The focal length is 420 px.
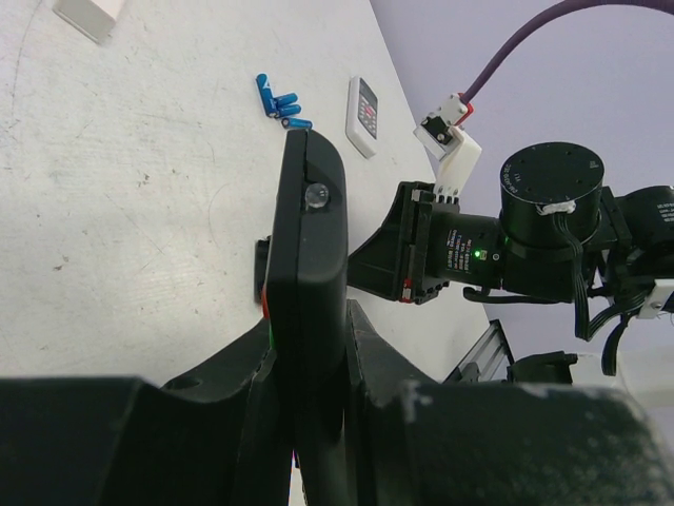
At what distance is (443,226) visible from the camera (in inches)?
12.91

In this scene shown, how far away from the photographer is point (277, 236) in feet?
0.28

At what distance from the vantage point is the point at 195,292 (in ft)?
0.89

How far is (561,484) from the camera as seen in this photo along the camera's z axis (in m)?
0.03

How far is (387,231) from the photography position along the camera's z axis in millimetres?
354

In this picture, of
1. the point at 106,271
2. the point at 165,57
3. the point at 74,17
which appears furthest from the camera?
the point at 165,57

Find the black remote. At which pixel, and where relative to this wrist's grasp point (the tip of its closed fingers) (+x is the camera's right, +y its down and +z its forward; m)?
(308, 227), offset (-0.001, -0.023, -0.064)

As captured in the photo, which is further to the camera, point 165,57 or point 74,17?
point 165,57

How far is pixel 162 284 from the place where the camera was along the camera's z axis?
254 mm

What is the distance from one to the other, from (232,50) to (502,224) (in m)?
0.30

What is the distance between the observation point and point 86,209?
0.23 m

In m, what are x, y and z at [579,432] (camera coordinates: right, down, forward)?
(0.019, 0.013, 0.032)

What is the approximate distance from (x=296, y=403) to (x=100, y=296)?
0.17 m

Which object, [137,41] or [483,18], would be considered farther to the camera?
[483,18]

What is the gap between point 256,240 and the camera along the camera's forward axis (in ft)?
1.10

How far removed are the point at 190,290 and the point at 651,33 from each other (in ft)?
2.54

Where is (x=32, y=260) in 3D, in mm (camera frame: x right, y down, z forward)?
(-148, 2, 201)

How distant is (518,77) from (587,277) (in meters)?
0.57
